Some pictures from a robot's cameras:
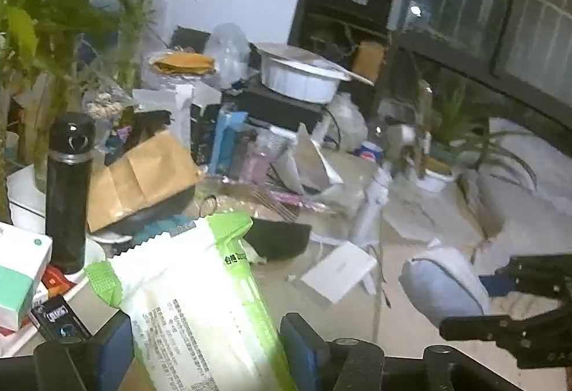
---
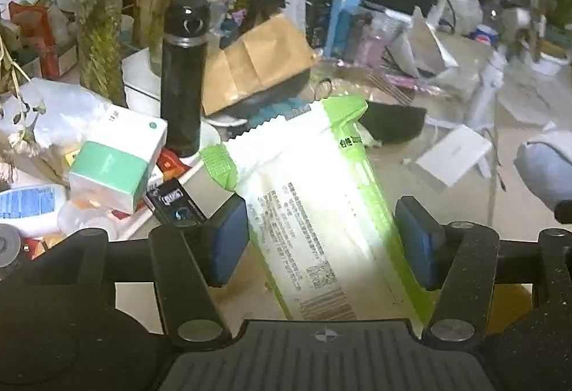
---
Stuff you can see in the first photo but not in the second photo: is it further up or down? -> Up.
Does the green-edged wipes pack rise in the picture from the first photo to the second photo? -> Yes.
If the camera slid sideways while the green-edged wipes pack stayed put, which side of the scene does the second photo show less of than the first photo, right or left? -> Right.
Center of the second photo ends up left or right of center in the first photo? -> Left.
